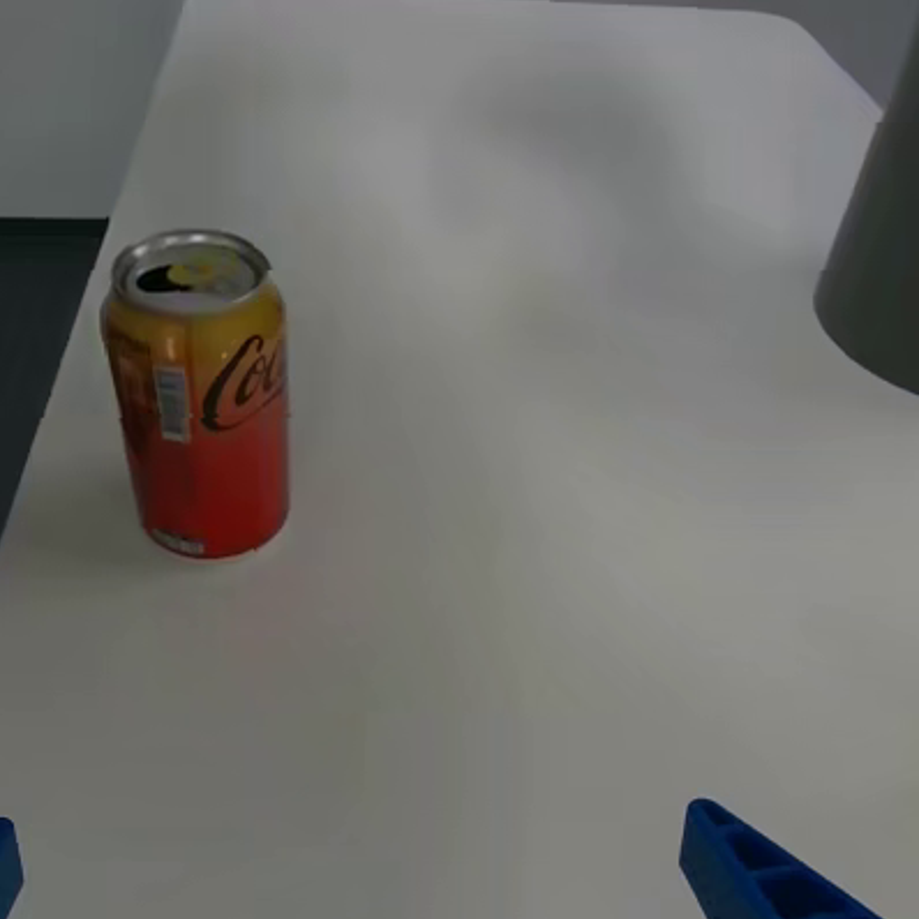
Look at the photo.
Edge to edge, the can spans 60 millimeters.
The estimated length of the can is 126 millimeters.
